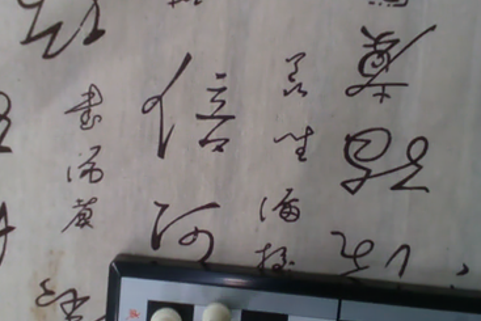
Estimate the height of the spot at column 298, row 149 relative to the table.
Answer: 0.0 inches
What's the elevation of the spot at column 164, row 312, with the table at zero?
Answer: 0.6 inches
